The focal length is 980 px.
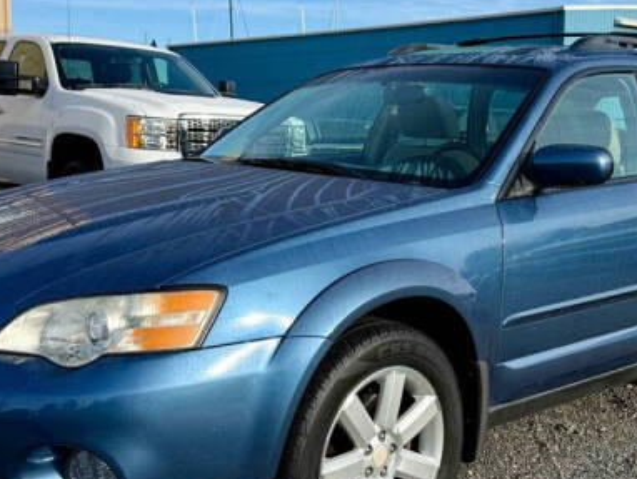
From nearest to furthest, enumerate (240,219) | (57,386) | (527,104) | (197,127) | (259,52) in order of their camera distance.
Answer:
(57,386), (240,219), (527,104), (197,127), (259,52)

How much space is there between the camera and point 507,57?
376 cm

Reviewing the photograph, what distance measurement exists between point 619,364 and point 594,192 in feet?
2.18

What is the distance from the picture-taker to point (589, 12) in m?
25.6

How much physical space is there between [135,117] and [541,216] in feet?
16.1

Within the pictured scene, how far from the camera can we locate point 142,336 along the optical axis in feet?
7.91

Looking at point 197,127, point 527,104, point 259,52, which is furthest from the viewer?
point 259,52

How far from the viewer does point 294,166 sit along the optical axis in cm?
362

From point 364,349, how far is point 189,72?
698cm

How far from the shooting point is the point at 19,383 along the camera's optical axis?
2.40 meters

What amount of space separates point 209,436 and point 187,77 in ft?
23.4

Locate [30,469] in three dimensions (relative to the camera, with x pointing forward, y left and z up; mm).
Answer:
(2414, 693, -554)

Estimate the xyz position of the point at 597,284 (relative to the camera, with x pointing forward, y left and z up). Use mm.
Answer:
(3424, -979, -157)

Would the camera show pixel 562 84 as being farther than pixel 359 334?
Yes

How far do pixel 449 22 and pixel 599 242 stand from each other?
25.4 m

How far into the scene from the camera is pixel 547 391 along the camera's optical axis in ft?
11.0

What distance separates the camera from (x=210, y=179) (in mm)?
3470

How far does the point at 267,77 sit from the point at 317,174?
111 feet

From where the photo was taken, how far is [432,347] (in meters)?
2.83

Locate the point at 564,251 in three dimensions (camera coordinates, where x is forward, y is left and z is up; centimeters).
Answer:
(327, -82, -4)

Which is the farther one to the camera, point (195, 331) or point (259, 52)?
point (259, 52)

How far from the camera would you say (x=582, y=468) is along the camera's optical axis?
367cm
